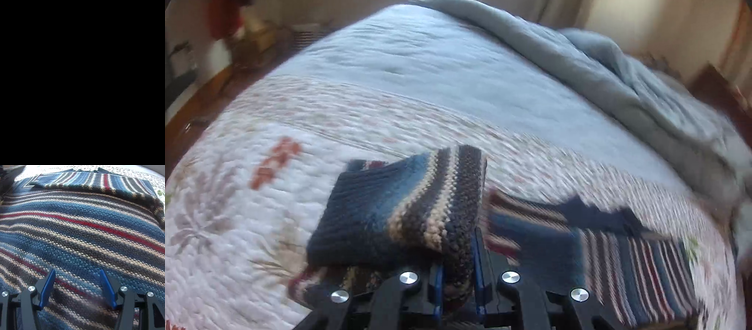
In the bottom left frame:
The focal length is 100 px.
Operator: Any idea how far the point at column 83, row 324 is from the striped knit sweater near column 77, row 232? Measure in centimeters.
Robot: 14.2 centimeters
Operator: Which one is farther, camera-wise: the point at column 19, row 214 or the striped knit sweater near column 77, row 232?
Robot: The point at column 19, row 214
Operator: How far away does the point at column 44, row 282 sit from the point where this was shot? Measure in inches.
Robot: 3.4 inches
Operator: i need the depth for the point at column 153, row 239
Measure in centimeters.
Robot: 13.3 centimeters
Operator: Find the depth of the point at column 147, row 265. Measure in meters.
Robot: 0.118 meters
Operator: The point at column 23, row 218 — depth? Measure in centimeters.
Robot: 18.2 centimeters
